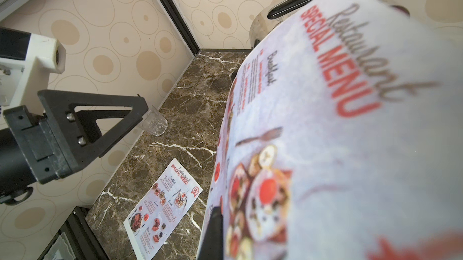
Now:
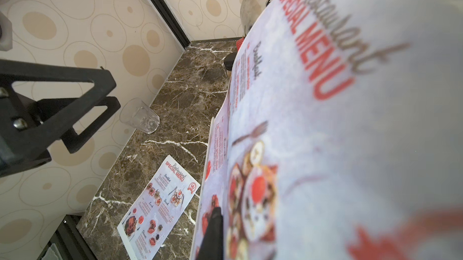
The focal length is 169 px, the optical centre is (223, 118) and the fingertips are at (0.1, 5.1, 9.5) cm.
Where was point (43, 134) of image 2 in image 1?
[97, 150]
